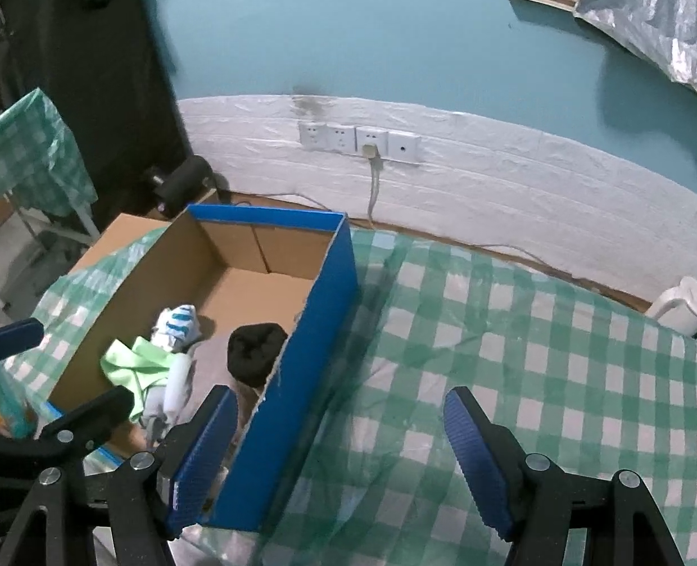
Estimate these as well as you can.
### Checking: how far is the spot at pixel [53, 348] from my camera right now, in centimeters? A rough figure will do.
41

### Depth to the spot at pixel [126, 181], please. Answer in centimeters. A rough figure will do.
91

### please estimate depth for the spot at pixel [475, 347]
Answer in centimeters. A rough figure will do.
37

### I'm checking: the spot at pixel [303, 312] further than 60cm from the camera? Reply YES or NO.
NO

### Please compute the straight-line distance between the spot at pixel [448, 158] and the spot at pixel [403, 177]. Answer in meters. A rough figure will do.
0.14

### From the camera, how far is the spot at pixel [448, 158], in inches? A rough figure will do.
31

